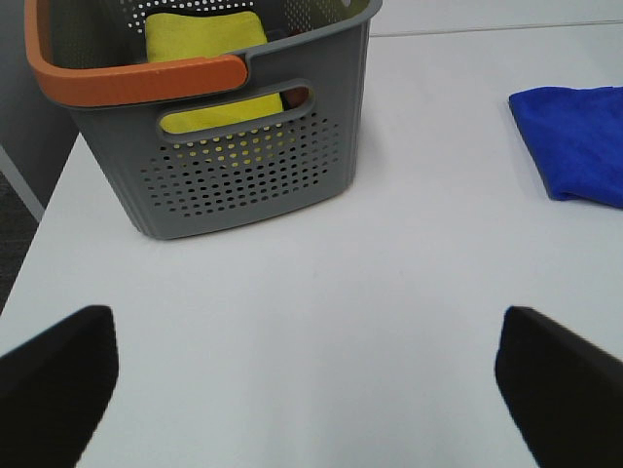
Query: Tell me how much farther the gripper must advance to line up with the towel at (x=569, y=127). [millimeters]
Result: ~362 mm
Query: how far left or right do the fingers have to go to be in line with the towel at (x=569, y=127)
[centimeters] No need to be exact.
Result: Right by 26 cm
